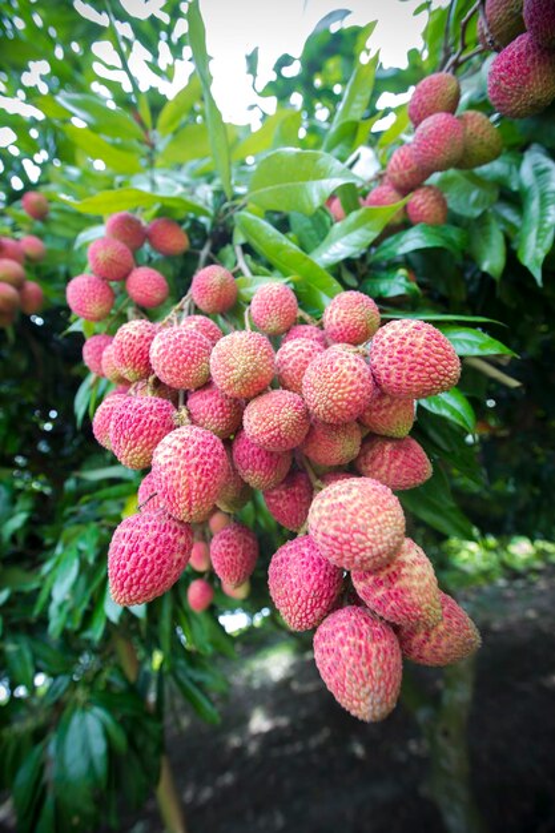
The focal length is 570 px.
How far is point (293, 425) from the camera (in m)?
0.208
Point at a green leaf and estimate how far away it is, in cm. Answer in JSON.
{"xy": [297, 180], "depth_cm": 28.5}
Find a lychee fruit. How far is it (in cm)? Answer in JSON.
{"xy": [360, 662], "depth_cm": 17.7}
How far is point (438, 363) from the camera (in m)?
0.199
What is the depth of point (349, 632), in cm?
18.3
